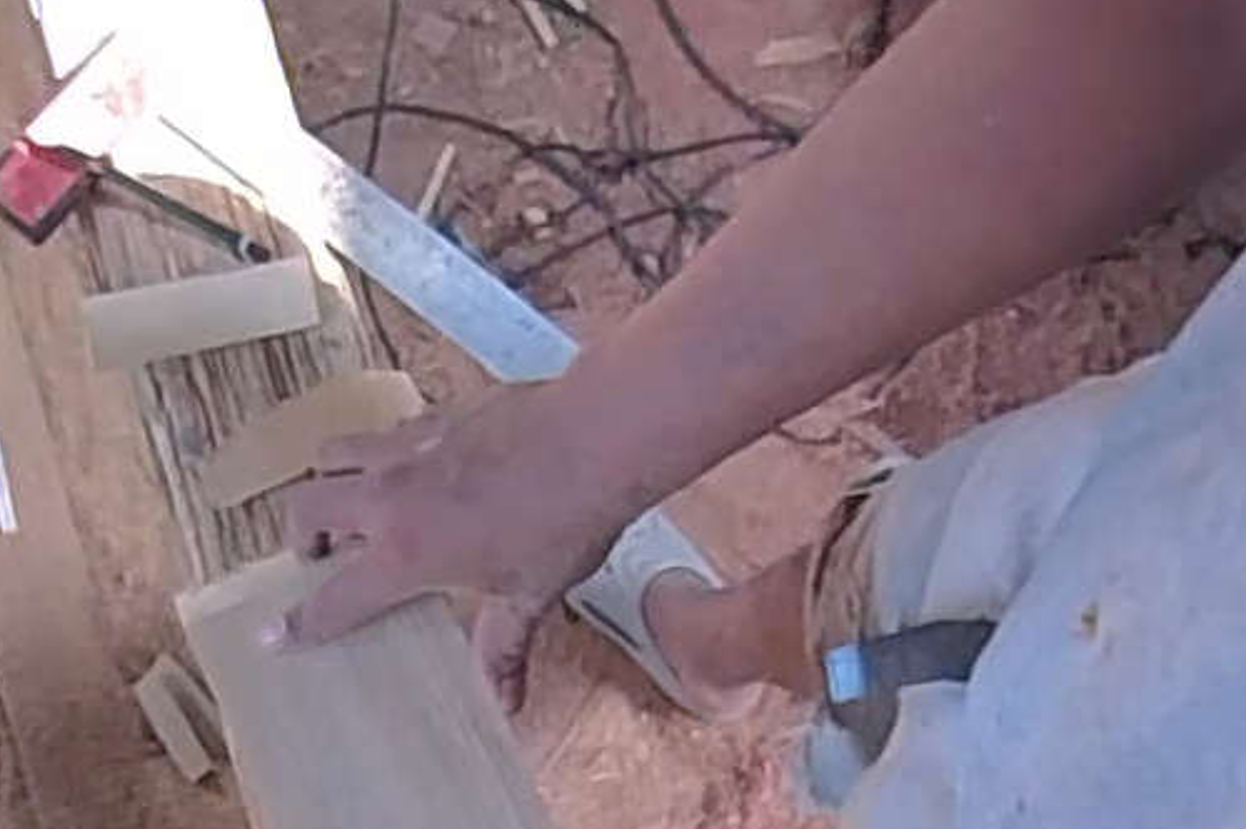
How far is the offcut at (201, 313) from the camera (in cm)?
71.3
